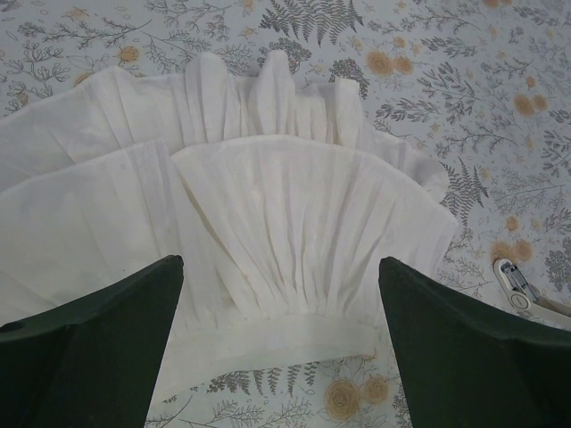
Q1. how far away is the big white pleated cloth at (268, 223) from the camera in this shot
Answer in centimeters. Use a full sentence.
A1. The depth of the big white pleated cloth at (268, 223) is 33.8 centimeters.

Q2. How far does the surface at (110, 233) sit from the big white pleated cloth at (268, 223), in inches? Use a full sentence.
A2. Between the big white pleated cloth at (268, 223) and the surface at (110, 233), the distance is 5.5 inches.

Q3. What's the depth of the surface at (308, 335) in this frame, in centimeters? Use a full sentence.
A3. The distance from the camera to the surface at (308, 335) is 33.3 centimeters.

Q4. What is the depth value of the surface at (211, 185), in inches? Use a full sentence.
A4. Measured from the camera, the surface at (211, 185) is 12.7 inches away.

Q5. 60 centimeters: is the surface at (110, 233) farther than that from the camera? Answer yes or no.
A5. no

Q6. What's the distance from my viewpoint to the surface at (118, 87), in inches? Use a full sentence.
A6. The range from the camera to the surface at (118, 87) is 13.5 inches.

